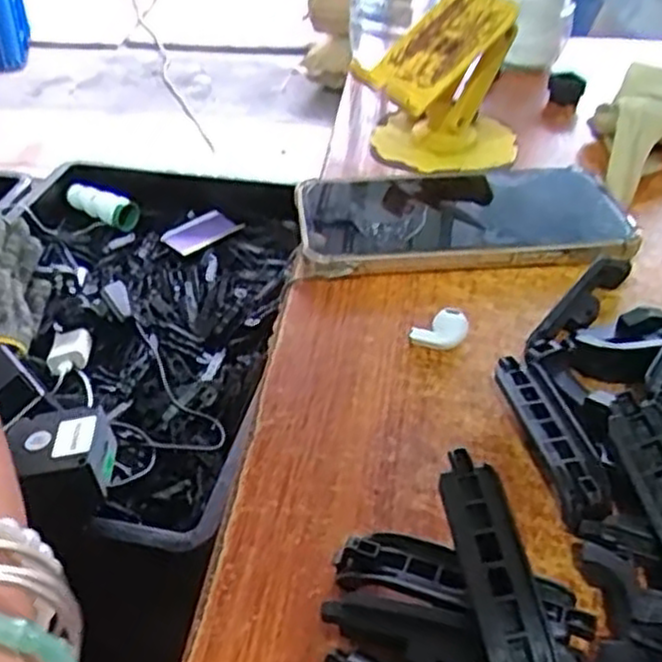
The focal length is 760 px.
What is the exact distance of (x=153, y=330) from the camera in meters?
0.867

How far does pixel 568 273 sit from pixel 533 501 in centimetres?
15.4

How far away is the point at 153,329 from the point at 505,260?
571 mm

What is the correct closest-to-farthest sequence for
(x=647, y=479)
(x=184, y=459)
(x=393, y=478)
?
(x=647, y=479) < (x=393, y=478) < (x=184, y=459)

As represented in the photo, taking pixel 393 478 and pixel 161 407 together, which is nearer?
pixel 393 478

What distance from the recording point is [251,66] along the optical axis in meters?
2.294

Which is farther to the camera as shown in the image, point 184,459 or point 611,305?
point 184,459

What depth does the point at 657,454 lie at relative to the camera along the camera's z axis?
246 millimetres

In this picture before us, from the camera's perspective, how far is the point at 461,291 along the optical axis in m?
0.368

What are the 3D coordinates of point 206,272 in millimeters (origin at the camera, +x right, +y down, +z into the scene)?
(-156, -73, 948)

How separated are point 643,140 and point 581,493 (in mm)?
252

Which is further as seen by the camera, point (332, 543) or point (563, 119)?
point (563, 119)

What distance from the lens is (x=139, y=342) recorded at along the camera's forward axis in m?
0.844

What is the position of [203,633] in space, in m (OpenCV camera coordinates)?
(-0.039, 0.092, 0.233)

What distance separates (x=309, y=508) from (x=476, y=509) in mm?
65

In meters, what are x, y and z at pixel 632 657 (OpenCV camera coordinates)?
(0.083, 0.090, 0.217)

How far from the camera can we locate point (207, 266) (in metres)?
0.952

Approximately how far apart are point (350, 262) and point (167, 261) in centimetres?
65.5

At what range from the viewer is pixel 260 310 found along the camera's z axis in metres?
0.884

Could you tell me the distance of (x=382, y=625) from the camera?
22.2cm

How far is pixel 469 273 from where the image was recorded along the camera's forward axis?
37.6 centimetres

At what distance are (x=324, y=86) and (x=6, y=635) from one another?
78.63 inches

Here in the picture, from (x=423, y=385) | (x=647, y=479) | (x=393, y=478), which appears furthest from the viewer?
(x=423, y=385)
